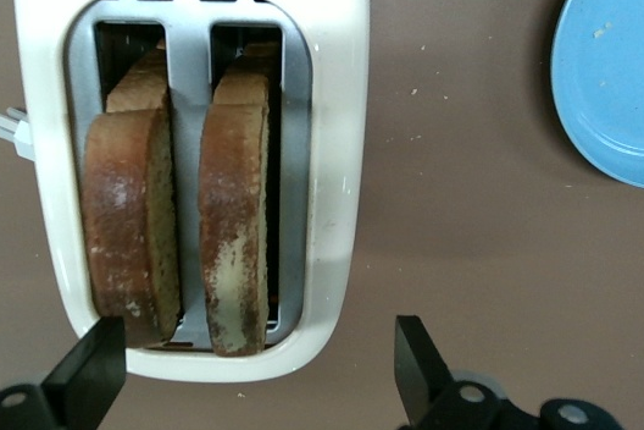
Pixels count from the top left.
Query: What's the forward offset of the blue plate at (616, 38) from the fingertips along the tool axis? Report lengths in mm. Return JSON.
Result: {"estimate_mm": 157}
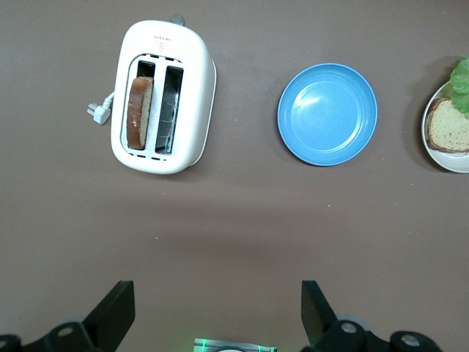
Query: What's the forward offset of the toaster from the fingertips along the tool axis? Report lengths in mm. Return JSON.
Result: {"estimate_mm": 263}
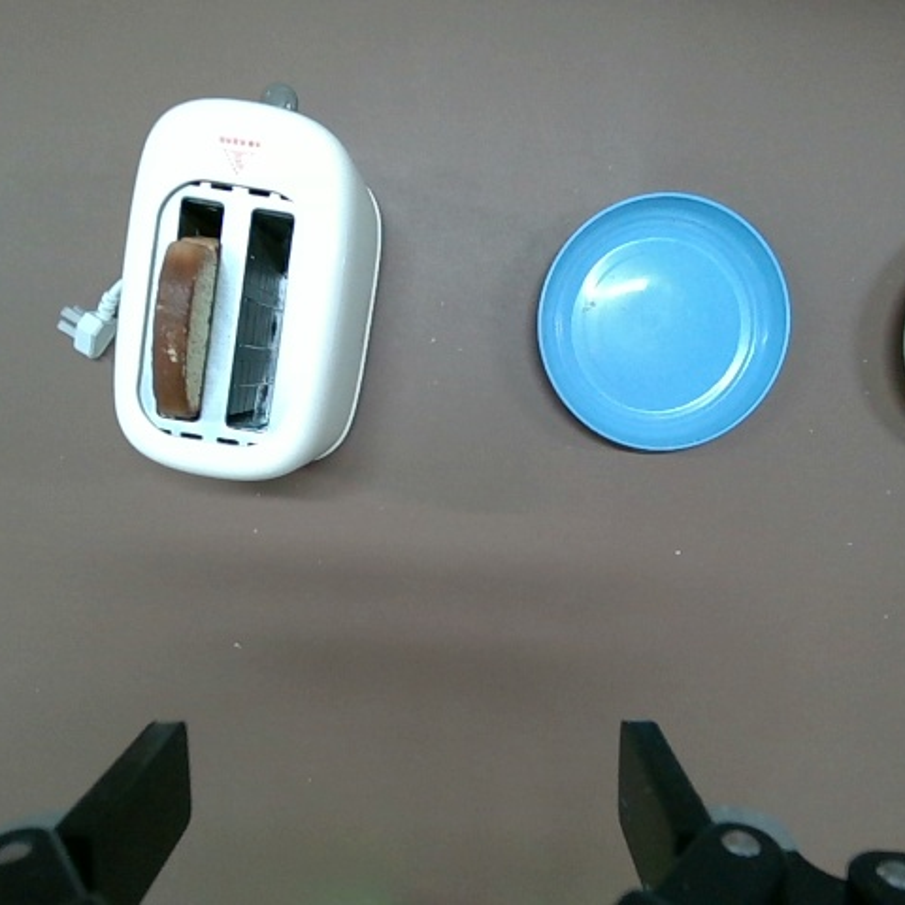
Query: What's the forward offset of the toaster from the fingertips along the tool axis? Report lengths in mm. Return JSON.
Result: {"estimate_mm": 273}
